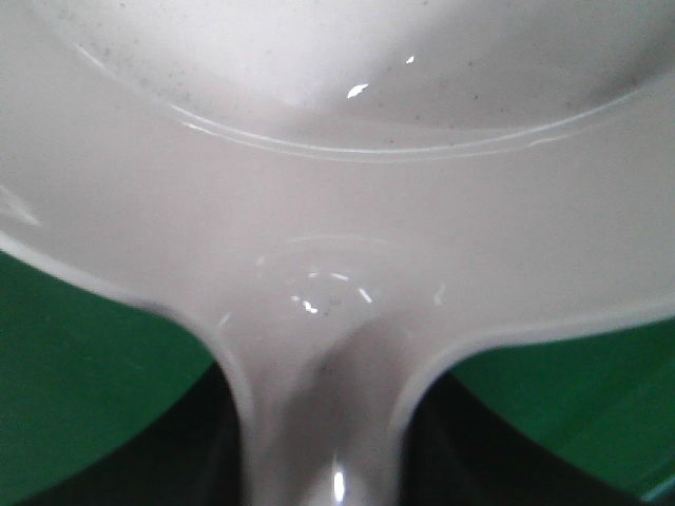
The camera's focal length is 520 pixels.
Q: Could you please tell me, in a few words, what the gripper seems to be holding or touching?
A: A white, spoon-like object
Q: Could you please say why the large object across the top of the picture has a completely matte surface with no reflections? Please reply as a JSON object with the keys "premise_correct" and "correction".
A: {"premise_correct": false, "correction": "The surface is glossy, with bright reflections visible on it."}
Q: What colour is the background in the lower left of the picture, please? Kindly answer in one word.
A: Green
Q: Say the depth of the spot at (385, 221). (Unit: centimeters)
A: 11.7
Q: At what distance from the camera does the spot at (536, 460) appear? (Unit: centimeters)
A: 6.8
